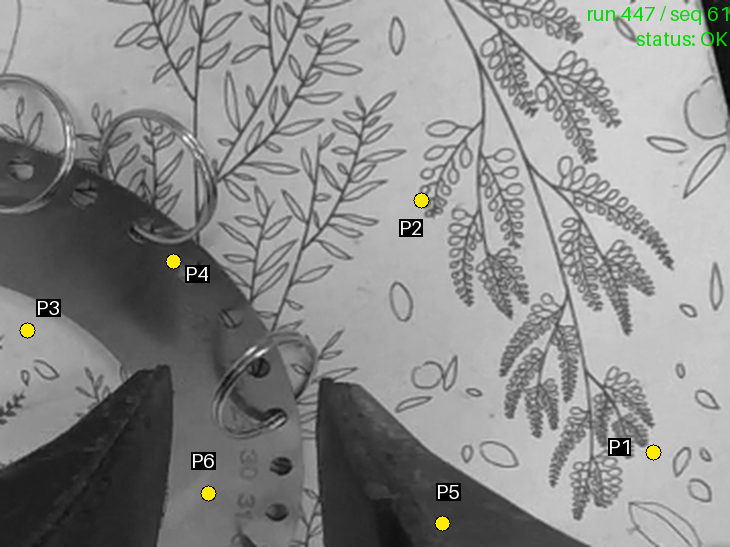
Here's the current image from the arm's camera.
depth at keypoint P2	6 inches.
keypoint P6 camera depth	7 inches.
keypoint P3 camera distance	6 inches.
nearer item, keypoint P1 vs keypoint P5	Keypoint P5.
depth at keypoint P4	6 inches.
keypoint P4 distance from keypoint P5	3 inches.
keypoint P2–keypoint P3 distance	3 inches.
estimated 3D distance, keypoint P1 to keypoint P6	3 inches.
